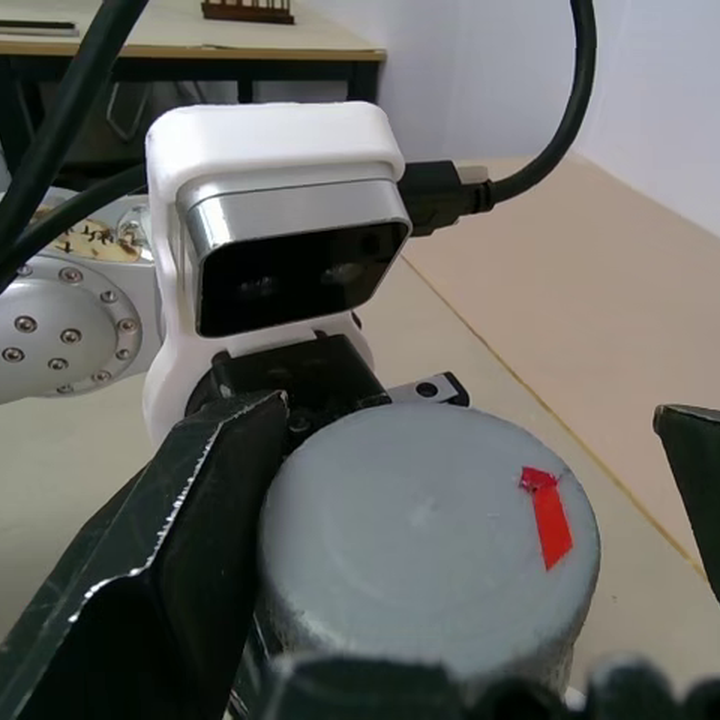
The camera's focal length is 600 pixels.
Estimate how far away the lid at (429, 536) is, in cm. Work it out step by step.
True span ≈ 4.6 cm
Endpoints: (264, 509), (597, 565)
Apparent span = √((597 - 264)² + (565 - 509)²) = 338 px
Distance = focal length · true span / apparent span = 600 · 4.6 / 338 = 8.2 cm
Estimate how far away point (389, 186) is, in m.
0.114
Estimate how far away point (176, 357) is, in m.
0.144
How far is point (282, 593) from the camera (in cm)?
7.1
